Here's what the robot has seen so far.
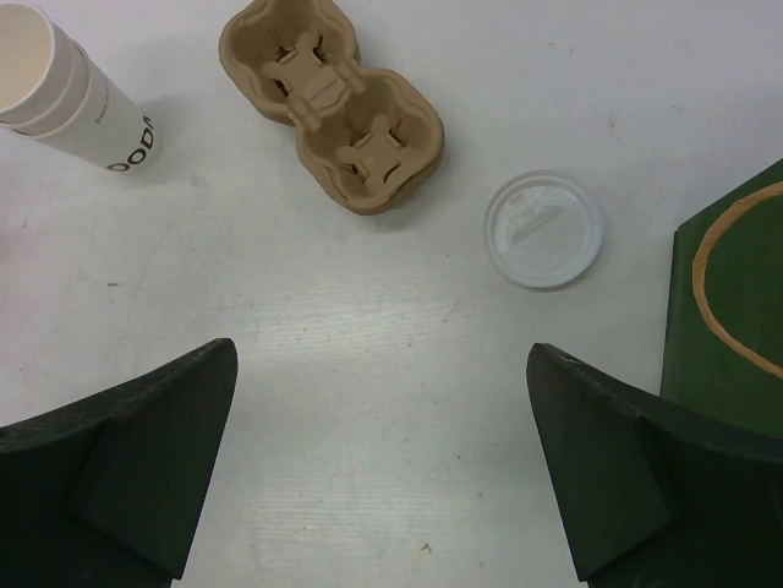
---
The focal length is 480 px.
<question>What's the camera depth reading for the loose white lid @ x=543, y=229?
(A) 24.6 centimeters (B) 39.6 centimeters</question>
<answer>B</answer>
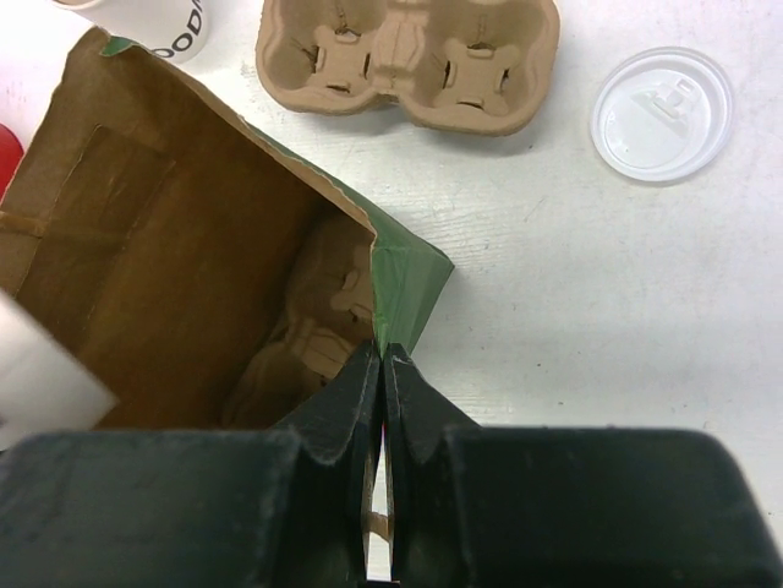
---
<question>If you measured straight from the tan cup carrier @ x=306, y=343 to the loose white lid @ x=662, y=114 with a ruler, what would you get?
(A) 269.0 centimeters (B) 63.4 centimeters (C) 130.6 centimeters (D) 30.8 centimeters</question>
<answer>D</answer>
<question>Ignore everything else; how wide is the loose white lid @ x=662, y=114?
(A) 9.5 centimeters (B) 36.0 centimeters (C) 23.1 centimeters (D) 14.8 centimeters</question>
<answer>A</answer>
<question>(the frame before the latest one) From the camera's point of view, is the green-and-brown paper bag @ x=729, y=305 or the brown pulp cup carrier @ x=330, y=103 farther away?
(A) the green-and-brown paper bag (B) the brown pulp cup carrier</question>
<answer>B</answer>
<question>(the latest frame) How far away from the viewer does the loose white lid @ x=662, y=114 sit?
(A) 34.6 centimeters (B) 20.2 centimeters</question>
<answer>A</answer>
